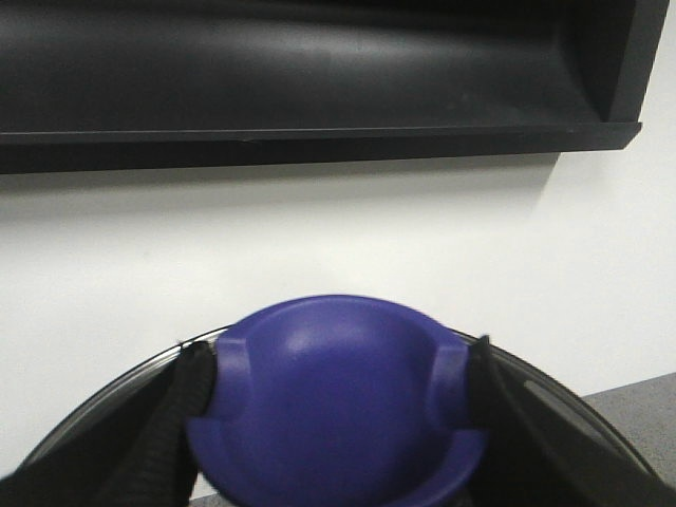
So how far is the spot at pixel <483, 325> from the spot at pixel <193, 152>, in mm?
346 millimetres
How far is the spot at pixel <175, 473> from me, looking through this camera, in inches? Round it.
4 inches
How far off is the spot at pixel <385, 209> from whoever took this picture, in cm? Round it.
44 centimetres
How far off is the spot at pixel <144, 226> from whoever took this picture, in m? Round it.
0.37 metres
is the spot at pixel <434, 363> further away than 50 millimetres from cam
yes
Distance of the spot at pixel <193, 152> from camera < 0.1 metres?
no
